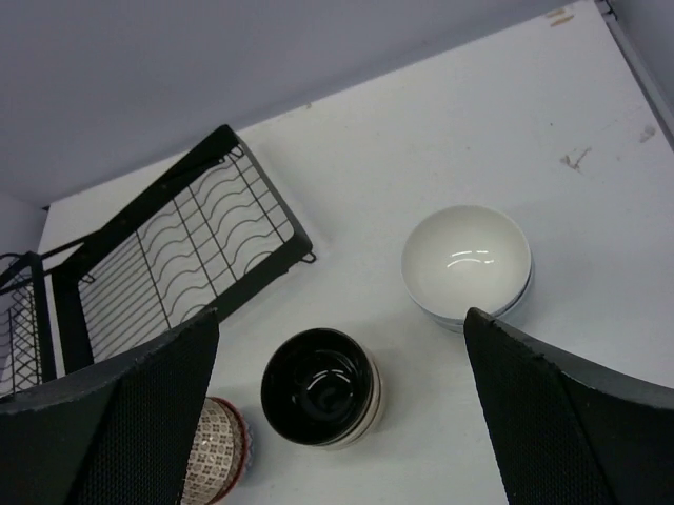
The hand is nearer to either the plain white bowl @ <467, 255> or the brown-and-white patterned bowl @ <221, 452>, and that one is the plain white bowl.
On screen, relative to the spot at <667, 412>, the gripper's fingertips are higher.
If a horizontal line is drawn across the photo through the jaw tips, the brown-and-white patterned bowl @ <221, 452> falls below it.
